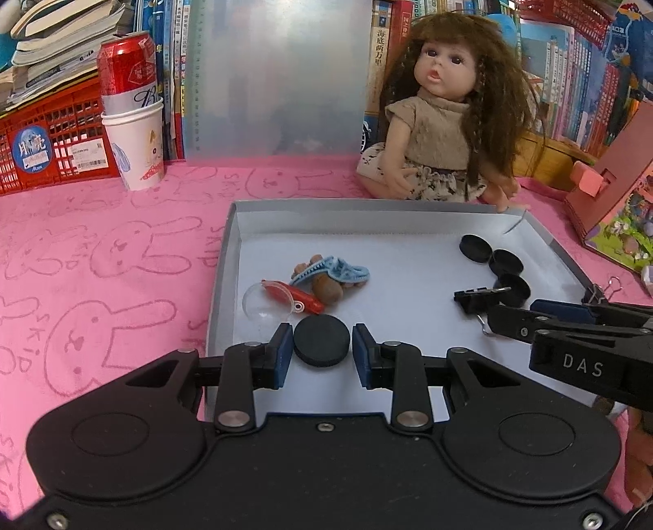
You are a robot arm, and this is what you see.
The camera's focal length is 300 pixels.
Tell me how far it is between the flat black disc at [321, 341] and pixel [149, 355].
10.6 cm
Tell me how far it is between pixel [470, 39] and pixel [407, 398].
31.5 cm
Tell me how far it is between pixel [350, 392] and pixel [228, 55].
37.6 cm
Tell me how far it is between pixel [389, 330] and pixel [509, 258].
15.1 cm
